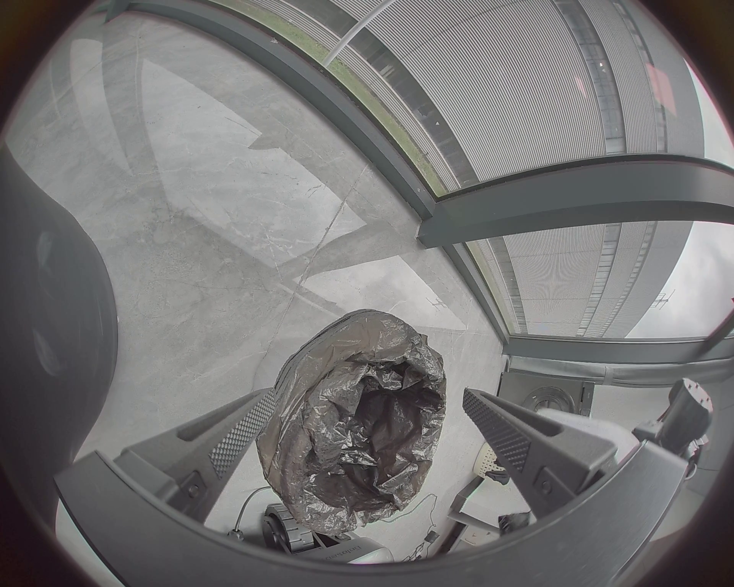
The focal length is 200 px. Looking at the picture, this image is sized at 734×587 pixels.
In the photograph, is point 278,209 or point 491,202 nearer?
point 278,209

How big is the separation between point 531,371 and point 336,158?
205.4 centimetres

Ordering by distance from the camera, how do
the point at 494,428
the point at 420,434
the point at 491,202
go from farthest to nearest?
1. the point at 491,202
2. the point at 420,434
3. the point at 494,428

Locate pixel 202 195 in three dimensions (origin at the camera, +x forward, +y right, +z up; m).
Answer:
(0.247, -0.270, 0.163)

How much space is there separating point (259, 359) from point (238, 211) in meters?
0.260

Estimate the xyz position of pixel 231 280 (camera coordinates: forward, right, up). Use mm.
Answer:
(287, -223, 23)

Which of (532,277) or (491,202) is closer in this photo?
(491,202)

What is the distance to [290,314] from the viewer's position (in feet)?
1.165

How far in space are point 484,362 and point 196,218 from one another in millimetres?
1412

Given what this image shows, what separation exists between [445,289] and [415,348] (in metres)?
0.609

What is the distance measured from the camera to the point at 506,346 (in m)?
1.424

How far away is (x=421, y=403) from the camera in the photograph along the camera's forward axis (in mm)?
260

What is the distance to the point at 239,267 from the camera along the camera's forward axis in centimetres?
29.6

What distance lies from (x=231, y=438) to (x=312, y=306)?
339 millimetres

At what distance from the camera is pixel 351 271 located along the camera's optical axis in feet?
1.474

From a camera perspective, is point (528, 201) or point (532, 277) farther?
point (532, 277)

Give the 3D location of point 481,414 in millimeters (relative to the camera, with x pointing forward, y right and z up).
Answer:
(72, 51, -53)

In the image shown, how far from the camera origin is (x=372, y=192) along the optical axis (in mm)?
495

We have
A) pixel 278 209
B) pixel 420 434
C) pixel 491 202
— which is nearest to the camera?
pixel 420 434

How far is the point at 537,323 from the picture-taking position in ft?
3.595

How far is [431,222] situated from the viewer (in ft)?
1.964

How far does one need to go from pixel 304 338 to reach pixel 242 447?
1.055 feet

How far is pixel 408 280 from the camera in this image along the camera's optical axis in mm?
584
